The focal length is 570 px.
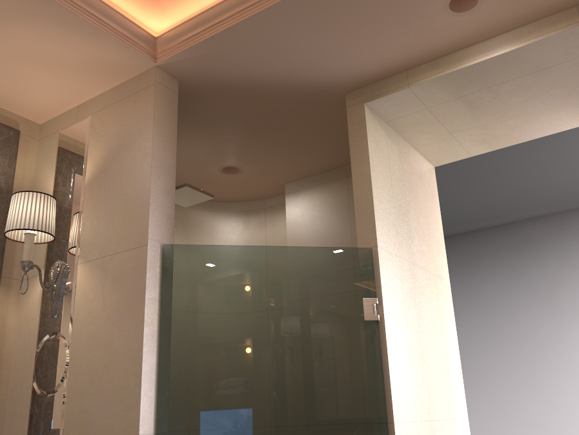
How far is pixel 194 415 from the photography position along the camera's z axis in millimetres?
4981

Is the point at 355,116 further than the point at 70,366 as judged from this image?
Yes

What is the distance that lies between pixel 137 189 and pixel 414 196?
126 cm

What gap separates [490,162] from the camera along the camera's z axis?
11.6ft

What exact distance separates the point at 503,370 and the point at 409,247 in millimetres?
2482

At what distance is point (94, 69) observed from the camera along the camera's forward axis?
2.22m

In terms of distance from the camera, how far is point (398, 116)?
2489 millimetres

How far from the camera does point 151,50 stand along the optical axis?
2.18 m

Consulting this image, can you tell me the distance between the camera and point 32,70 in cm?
221

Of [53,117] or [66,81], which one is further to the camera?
[53,117]

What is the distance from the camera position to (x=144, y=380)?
1.83 meters

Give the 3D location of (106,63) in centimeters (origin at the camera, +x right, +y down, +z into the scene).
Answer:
(-69, -59, 219)

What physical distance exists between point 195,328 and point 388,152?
135 inches

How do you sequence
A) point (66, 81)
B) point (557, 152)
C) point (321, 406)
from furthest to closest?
point (321, 406)
point (557, 152)
point (66, 81)

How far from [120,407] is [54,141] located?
124cm

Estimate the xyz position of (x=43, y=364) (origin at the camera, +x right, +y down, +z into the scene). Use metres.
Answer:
(-0.91, 0.54, 2.12)

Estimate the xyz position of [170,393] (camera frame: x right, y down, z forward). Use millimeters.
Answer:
(-1034, 1527, 4957)

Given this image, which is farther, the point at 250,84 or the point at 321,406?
the point at 321,406

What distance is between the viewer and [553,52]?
82.5 inches

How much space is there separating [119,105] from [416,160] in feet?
4.59

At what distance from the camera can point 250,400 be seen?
523cm

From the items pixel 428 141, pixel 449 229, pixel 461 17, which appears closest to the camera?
pixel 461 17

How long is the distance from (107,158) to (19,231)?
0.44m
